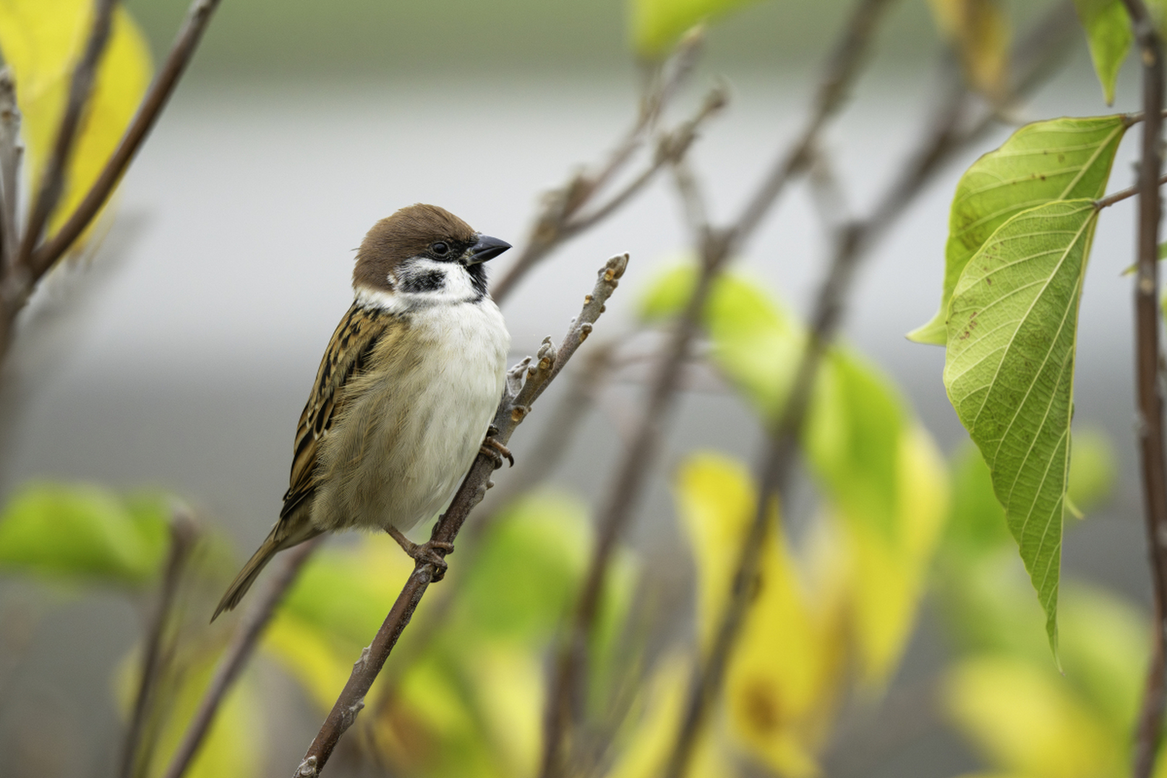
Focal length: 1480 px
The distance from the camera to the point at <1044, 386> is 9.2 inches.
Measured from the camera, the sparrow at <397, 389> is 14.1 inches away.
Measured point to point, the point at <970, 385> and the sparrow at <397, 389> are 6.5 inches apart.
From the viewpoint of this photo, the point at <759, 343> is 14.3 inches away.
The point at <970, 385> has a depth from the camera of 9.1 inches.
